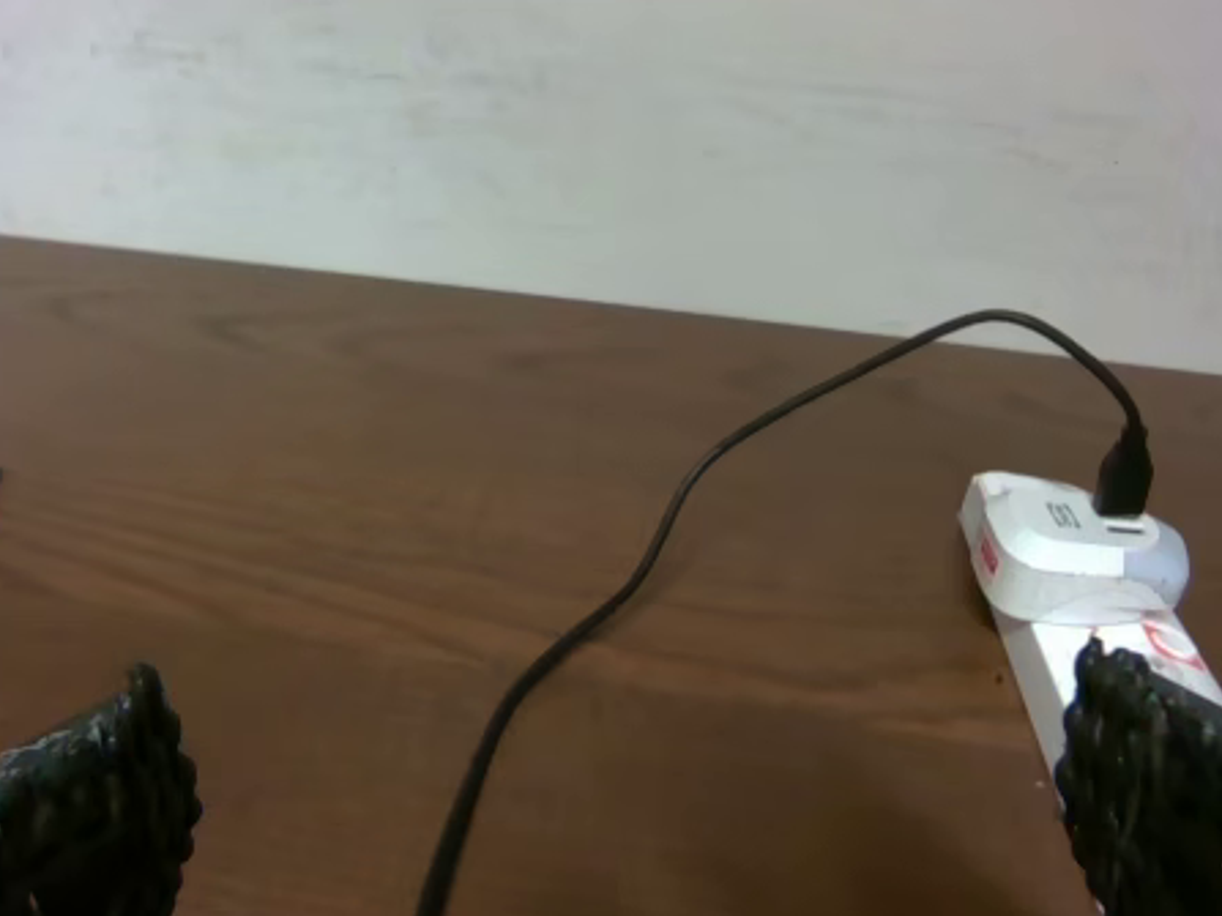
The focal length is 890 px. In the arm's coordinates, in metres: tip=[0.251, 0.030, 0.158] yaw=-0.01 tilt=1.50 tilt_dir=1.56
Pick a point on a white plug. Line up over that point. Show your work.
White plug: pixel (1073, 567)
Going straight down, the gripper lands: below the image
Offset right in the image ≈ 0.168 m
Offset up in the image ≈ 0.187 m
Image right, in the arm's axes = (cos(yaw), sin(yaw)) = (cos(-0.01), sin(-0.01)) = (1.000, -0.010)
Image up, in the arm's axes = (-sin(yaw), cos(yaw)) = (0.010, 1.000)
Move = offset right × image right + offset up × image up = 0.168 × (1.000, -0.010) + 0.187 × (0.010, 1.000) = (0.170, 0.185) m
Goal = tip + move = (0.251, 0.030) + (0.170, 0.185) = (0.421, 0.215) m
Length of the move = √(0.170² + 0.185²) = 0.251 m
Lined up already (within 0.02 m)? 0.251 ≥ 0.02, so no
